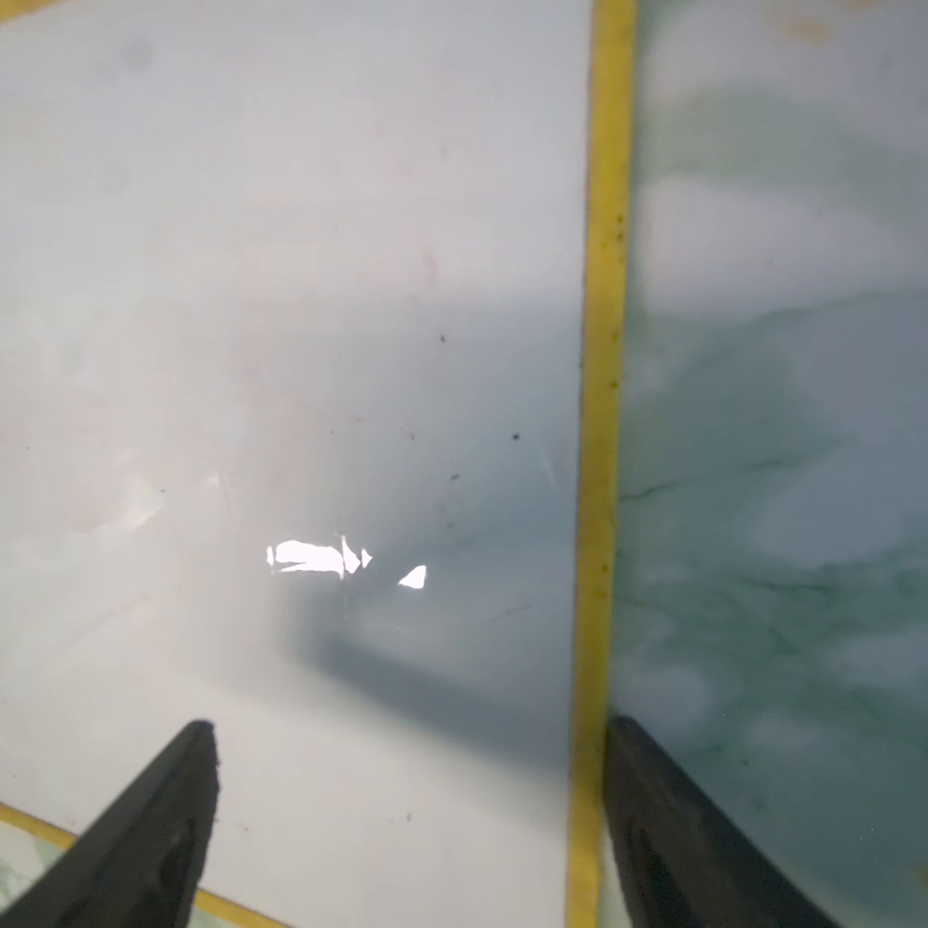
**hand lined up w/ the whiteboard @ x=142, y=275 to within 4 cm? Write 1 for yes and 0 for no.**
0

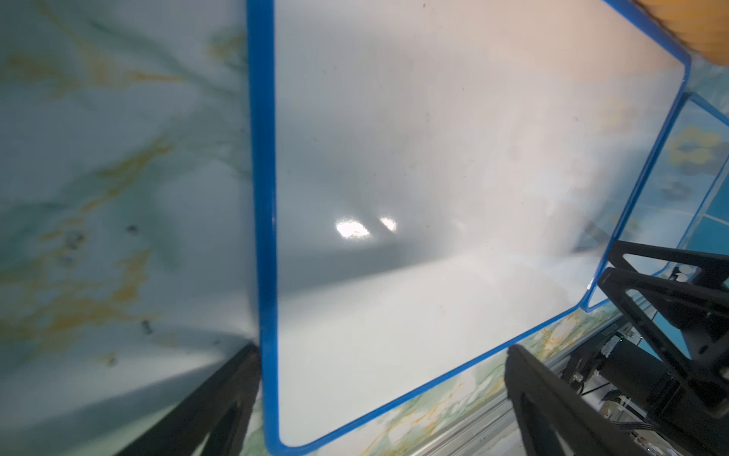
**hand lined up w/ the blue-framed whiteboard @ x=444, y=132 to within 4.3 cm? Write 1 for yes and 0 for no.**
0

